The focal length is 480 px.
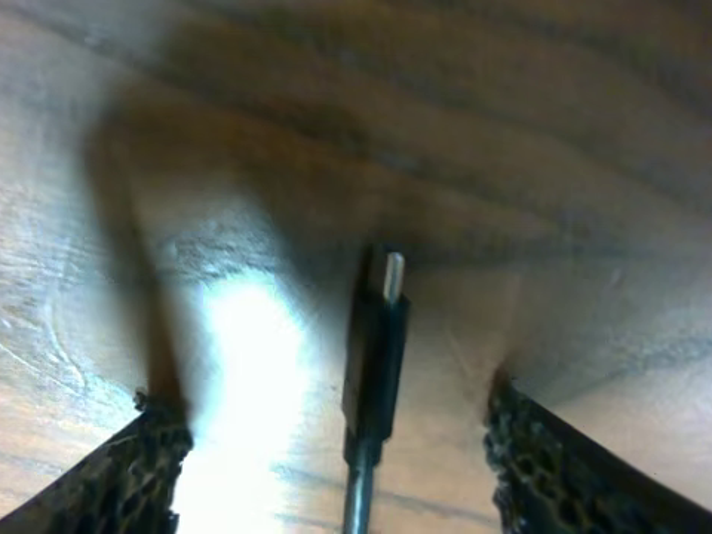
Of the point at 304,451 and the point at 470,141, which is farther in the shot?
the point at 304,451

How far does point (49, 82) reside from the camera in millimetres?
58

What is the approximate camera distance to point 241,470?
0.334 ft

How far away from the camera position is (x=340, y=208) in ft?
0.233

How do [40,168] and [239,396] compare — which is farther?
[239,396]

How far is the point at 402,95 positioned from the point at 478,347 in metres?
0.047

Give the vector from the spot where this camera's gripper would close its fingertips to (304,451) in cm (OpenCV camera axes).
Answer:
(-0.3, 0.4, 0.5)

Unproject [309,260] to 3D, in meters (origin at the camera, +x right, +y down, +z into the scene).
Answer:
(-0.007, -0.001, 0.075)

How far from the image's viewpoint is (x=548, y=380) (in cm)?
9.5

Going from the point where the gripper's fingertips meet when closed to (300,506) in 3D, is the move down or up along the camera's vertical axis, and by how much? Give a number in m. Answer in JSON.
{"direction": "down", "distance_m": 0.021}

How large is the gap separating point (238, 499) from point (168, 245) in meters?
0.066

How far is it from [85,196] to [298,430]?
2.34 inches

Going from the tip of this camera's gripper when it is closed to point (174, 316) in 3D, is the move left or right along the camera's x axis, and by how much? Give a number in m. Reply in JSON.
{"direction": "left", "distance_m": 0.023}

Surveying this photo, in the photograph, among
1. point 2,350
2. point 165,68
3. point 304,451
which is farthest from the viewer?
point 304,451

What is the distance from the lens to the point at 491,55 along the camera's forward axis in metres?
0.062

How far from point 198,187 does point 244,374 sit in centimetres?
3.7

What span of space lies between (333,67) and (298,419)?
0.214ft

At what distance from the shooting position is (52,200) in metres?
0.066

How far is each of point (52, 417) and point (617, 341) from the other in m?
0.107

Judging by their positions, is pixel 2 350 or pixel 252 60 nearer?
pixel 252 60

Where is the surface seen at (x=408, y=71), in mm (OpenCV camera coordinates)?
(7, -25, 62)

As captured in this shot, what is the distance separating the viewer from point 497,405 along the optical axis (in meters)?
0.091

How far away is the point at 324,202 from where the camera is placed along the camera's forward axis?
70 mm

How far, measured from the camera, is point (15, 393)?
3.33 inches

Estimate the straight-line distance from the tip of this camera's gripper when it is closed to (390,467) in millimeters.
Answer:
21

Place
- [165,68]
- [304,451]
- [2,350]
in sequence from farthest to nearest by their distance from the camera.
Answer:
[304,451], [2,350], [165,68]

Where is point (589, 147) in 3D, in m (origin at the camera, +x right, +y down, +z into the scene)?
(0.033, -0.017, 0.070)
